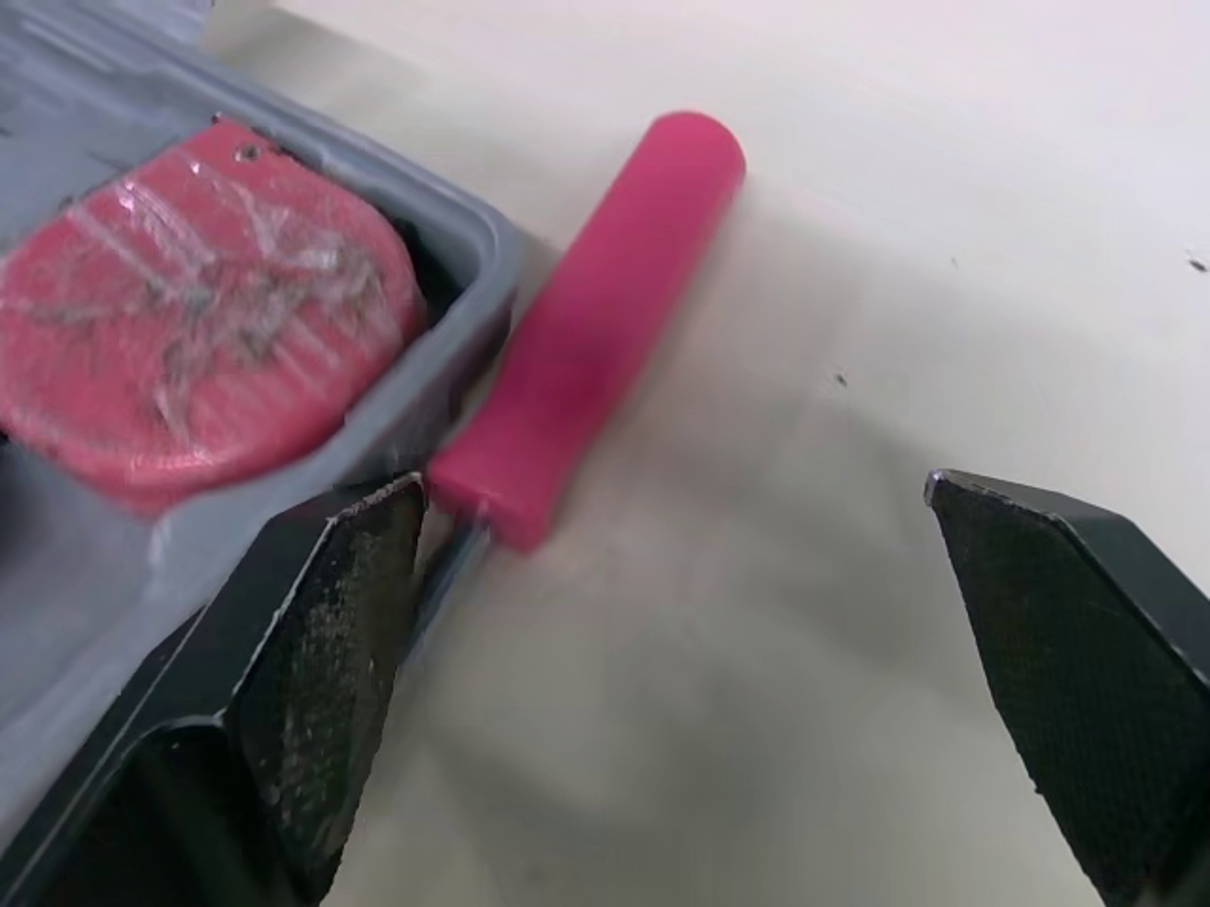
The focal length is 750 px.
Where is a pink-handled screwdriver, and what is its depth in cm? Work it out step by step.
Location: (588, 322)
Edges: (511, 338), (619, 400)
Size in pixels = √((619 - 511)² + (400 - 338)²) = 125 px
True size ≈ 2.0 cm
Depth = focal length × true size / size in pixels = 750 × 2.0 / 125 = 12.0 cm
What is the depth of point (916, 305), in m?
0.150
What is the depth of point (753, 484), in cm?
12.5
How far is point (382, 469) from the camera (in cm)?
10.5
